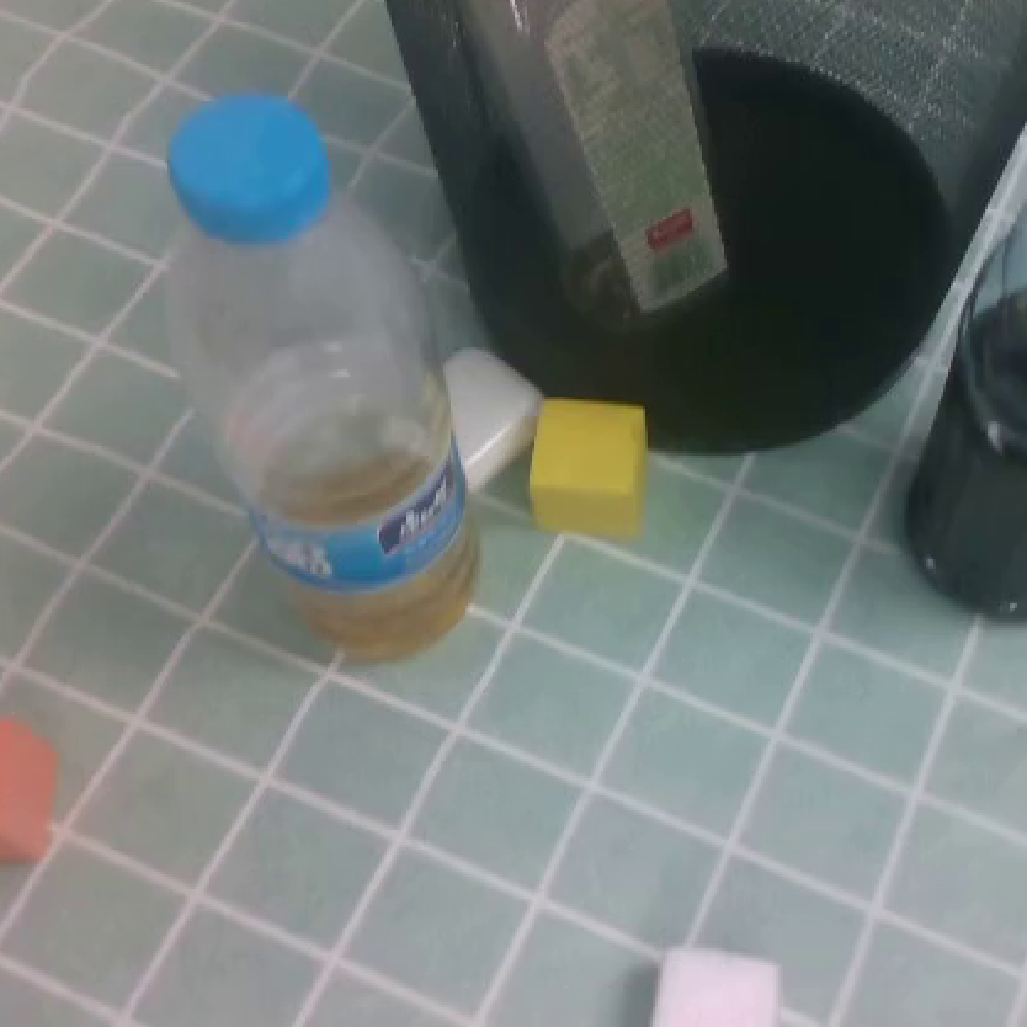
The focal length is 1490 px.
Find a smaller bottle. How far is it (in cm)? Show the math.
Location: (304, 343)
Edges: (204, 419), (428, 331)
Apparent span = √((428 − 204)² + (419 − 331)²) = 241 px
Real span ≈ 6.5 cm
Distance = focal length × real span / apparent span = 1490 × 6.5 / 241 = 40.2 cm
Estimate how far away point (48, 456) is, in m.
0.630
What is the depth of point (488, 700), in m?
0.553
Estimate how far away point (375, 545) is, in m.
0.470
